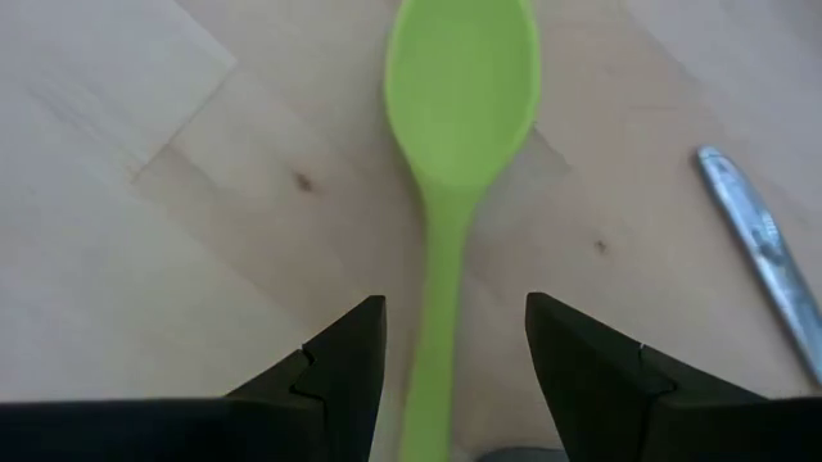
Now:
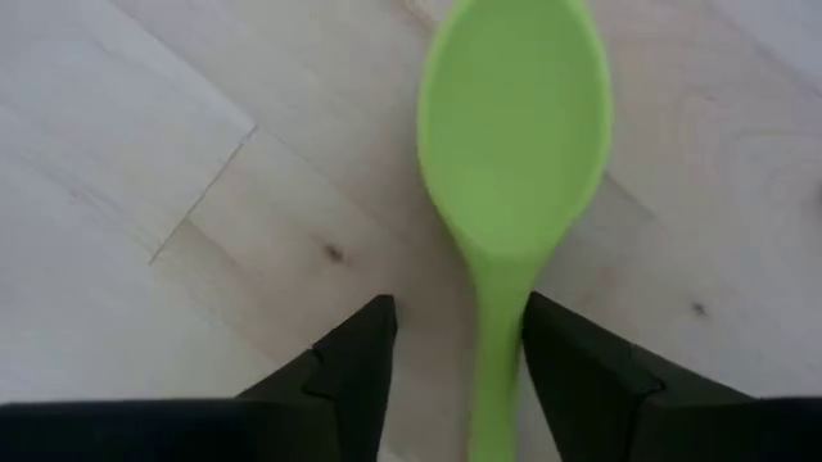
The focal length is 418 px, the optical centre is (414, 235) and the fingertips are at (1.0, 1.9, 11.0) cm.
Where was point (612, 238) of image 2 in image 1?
[531, 182]
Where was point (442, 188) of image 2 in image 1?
[402, 122]
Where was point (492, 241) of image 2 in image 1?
[442, 173]
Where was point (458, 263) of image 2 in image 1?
[411, 194]
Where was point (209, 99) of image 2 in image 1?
[197, 39]
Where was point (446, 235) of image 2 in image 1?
[402, 166]
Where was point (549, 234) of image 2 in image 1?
[488, 169]
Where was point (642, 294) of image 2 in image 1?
[556, 229]
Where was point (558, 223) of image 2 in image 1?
[495, 161]
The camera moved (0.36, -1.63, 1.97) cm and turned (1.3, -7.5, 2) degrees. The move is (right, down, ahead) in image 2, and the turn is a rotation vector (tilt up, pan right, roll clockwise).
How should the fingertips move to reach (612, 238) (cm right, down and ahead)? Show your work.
Match in image 1: (531, 182)
Lens distortion: small
With the camera's turn undone = (531, 182) rotated by (-1.3, 7.5, -2) degrees = (590, 184)
Parallax in y = 184 - 238 = -54 px
Pixels from centre = 184 - 235 = -51 px
Depth = (focal length × move down - pixels from centre × move ahead) / parallax = (418 × (-1.63) - (-51) × 1.97) / (-54) = (-681.34 - (-100.47)) / (-54) = -580.87 / (-54) = 10.8 cm
Right of the camera = (x - centre x) × depth / focal length = (612 - 414) × 10.8 / 418 = 5.1 cm
Down from the camera = (y - centre y) × depth / focal length = (238 - 235) × 10.8 / 418 = 0.1 cm
From the fingertips = (right, down, depth) - fingertips = (5.1, 0.1, 10.8) - (1.0, 1.9, 11.0) = (4.1, -1.8, -0.2) cm
Would the fingertips close on that exact spot? maybe
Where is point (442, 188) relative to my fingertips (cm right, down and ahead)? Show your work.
Match in image 1: (402, 122)
Lens distortion: small
With the camera's turn undone = (402, 122) rotated by (-1.3, 7.5, -2) degrees = (453, 131)
Parallax in y = 131 - 188 = -57 px
Pixels from centre = 131 - 235 = -104 px
Depth = (focal length × move down - pixels from centre × move ahead) / parallax = (418 × (-1.63) - (-104) × 1.97) / (-57) = (-681.34 - (-204.88)) / (-57) = -476.46 / (-57) = 8.4 cm
Right of the camera = (x - centre x) × depth / focal length = (442 - 414) × 8.4 / 418 = 0.6 cm
Down from the camera = (y - centre y) × depth / focal length = (188 - 235) × 8.4 / 418 = -0.9 cm
From the fingertips = (right, down, depth) - fingertips = (0.6, -0.9, 8.4) - (1.0, 1.9, 11.0) = (-0.4, -2.8, -2.6) cm
Would the fingertips close on that exact spot? no
